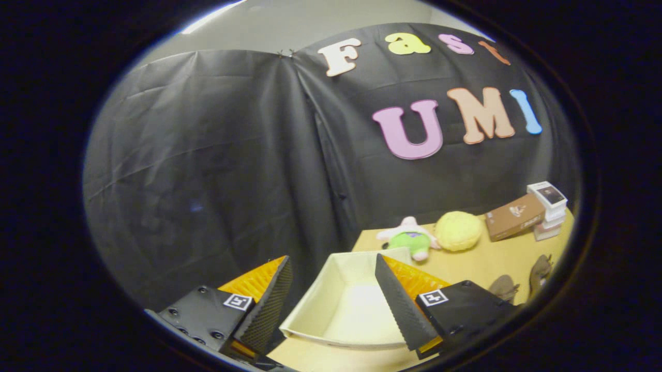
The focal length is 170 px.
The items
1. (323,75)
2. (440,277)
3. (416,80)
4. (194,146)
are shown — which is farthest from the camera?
(323,75)

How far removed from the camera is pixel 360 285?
0.435 metres

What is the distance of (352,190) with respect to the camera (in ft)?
3.103

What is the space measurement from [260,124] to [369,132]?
0.558 meters

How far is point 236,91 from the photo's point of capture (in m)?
0.551

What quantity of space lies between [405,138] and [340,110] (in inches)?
16.26

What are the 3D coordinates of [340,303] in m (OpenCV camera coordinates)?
(0.012, 0.348, 0.372)

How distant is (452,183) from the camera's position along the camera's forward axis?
0.711 metres

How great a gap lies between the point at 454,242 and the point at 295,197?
0.745 meters

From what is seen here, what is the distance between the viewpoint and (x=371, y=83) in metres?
0.739

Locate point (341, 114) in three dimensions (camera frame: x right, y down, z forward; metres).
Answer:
(0.034, -0.511, 0.877)

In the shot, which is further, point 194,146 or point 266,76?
point 266,76

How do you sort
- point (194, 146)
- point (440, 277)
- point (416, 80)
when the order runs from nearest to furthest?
point (440, 277) → point (194, 146) → point (416, 80)

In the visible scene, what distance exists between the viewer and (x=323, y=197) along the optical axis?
0.901 metres

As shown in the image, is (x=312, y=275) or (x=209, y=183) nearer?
(x=209, y=183)

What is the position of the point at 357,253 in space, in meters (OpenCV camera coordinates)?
(0.058, 0.186, 0.420)

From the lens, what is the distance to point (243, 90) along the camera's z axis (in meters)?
0.585

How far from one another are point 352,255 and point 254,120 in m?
0.750

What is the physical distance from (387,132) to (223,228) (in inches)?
35.30

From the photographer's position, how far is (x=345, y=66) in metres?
0.754

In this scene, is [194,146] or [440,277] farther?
[194,146]

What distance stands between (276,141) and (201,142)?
1.201 ft

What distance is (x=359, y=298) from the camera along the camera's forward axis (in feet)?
1.242
